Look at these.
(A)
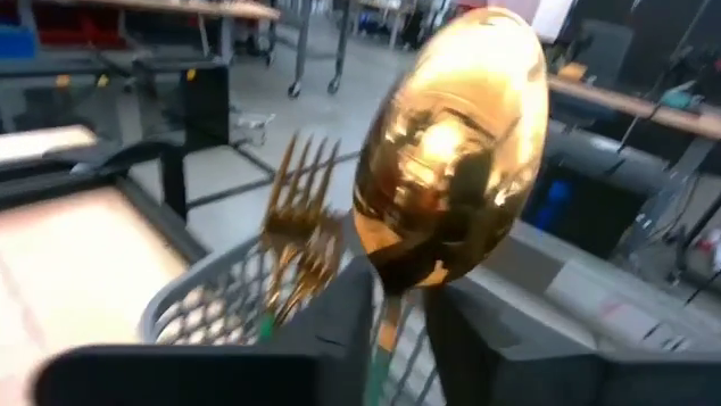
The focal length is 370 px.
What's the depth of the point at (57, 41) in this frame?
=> 2.5 meters
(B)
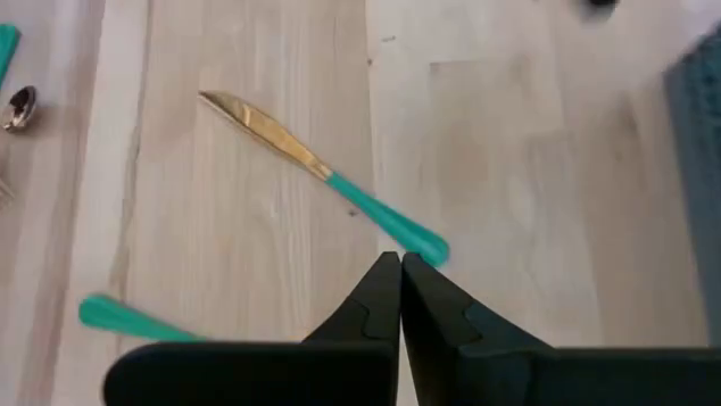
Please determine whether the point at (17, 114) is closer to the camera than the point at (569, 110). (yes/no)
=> No
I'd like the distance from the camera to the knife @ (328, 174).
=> 0.3 meters
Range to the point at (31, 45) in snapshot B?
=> 0.3 meters
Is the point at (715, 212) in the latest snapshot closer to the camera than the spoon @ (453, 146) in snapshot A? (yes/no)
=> No
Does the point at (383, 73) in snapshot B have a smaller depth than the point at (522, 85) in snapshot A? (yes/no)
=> No
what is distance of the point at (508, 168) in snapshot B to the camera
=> 0.3 meters
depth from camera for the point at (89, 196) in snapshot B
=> 0.3 meters
